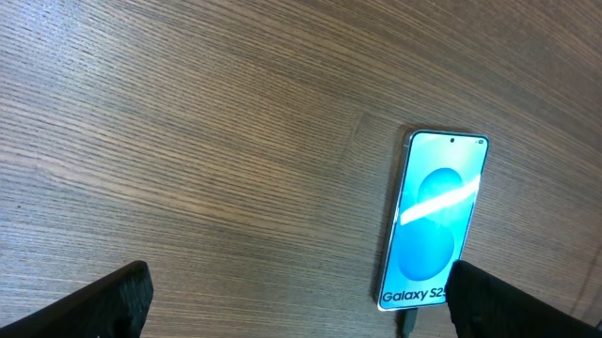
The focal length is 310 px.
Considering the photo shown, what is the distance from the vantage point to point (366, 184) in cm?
21.9

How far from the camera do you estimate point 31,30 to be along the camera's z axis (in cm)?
14.6

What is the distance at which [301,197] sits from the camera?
20.7cm

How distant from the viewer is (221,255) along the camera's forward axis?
7.95 inches

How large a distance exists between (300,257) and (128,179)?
122 millimetres

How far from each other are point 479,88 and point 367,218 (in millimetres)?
127

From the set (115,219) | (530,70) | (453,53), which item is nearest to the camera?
(115,219)

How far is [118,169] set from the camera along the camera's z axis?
0.172 m

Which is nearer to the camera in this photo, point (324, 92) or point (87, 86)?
point (87, 86)

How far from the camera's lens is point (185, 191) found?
18.5cm

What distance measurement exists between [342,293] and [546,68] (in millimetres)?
238

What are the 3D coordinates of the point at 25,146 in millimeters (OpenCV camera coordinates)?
(-143, -12, 157)

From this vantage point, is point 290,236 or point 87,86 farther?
point 290,236

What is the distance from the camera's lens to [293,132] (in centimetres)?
19.5

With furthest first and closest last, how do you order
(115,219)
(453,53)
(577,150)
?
(577,150), (453,53), (115,219)

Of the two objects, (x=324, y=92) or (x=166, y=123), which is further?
(x=324, y=92)

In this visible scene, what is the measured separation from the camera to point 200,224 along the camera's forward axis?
0.633ft

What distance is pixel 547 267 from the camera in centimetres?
30.1

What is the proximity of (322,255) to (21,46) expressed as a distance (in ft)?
0.686

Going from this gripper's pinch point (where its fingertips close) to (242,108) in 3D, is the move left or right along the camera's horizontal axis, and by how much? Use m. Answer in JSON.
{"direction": "left", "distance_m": 0.035}

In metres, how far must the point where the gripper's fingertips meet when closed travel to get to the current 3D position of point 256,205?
0.109

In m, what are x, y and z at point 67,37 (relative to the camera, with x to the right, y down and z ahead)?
(-0.117, -0.066, 0.150)

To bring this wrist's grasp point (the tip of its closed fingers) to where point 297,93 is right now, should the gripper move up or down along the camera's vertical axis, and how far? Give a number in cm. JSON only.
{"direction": "up", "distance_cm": 8.1}

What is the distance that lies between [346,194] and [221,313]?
0.396 ft

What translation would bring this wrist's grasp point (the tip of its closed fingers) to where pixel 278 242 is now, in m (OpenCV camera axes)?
(-0.015, 0.017, 0.116)

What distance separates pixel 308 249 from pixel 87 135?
15.3cm

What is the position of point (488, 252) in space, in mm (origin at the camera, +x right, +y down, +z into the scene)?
(168, 74, 272)
